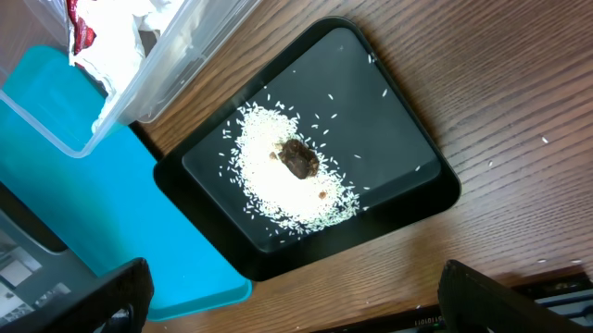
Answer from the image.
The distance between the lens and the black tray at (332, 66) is 263 millimetres.
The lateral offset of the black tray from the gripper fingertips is 32 millimetres right.
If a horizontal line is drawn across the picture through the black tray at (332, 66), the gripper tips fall below it.
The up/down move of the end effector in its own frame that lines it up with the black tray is 41 millimetres up.
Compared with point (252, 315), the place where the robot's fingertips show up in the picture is higher.
